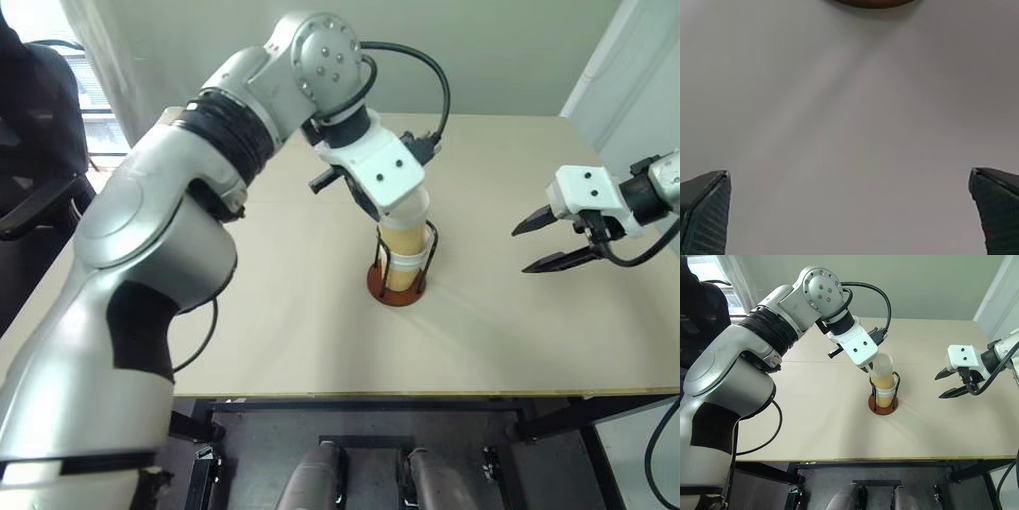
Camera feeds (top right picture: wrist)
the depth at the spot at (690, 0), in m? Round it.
About 0.23 m from the camera.

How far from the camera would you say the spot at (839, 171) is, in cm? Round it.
Around 25 cm.

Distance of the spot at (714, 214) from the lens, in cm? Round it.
Depth: 9 cm.

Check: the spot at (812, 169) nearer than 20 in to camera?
yes

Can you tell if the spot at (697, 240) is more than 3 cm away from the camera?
yes

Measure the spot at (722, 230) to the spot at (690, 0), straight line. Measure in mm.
Around 169 mm.

